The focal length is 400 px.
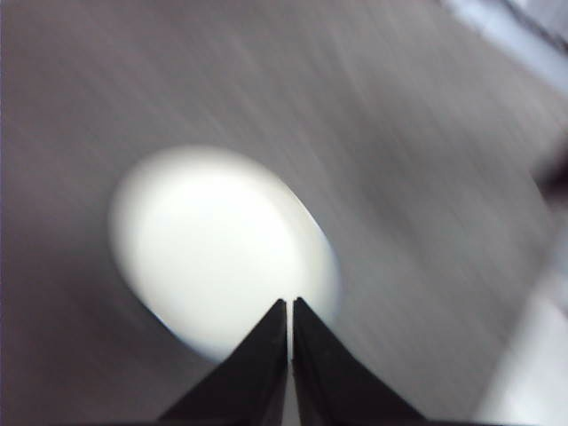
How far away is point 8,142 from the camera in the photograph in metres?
0.446

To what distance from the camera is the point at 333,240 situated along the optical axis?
473mm

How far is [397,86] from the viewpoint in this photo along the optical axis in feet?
2.260

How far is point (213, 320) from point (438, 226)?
31.8 cm

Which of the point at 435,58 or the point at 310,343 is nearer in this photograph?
the point at 310,343

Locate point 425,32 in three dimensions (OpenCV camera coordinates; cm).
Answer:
(27.1, -36.5, 81.5)

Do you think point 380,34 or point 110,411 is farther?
point 380,34

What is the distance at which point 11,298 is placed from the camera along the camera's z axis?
0.353 meters

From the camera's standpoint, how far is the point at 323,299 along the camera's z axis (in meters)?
0.426

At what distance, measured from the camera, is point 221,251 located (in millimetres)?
418

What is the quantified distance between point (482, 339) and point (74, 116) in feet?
1.771

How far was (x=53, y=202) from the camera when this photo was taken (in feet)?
1.370

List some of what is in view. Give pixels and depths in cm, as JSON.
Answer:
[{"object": "white plate", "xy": [223, 244], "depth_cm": 42.3}]

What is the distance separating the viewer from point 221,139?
0.521 m

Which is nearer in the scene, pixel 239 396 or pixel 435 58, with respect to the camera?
pixel 239 396

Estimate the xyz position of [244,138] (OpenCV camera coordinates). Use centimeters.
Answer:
(-6.1, -10.0, 53.2)

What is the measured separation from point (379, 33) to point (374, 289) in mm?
538

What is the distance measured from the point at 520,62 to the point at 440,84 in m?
0.260
